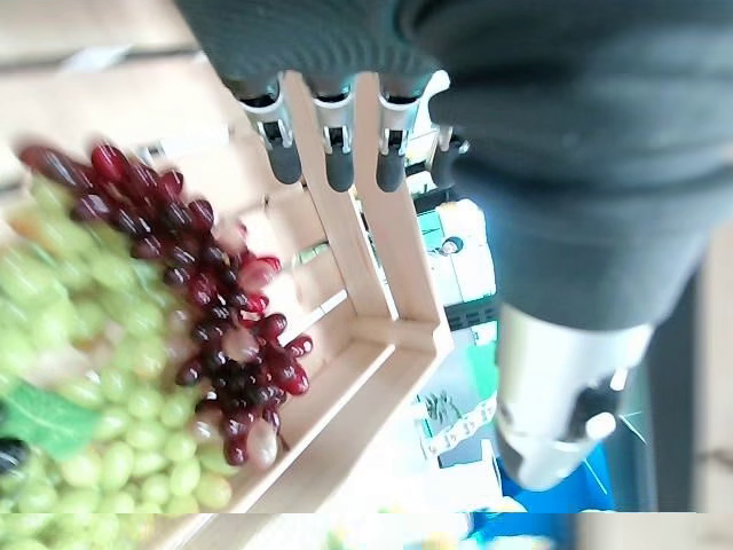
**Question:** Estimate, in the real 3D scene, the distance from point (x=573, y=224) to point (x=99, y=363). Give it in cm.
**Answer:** About 23.1 centimetres.

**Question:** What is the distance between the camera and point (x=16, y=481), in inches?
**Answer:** About 6.5 inches.

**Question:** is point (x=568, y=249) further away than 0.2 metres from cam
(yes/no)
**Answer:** No.

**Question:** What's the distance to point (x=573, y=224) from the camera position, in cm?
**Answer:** About 7.2 centimetres.

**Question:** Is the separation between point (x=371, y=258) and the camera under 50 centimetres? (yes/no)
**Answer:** Yes.

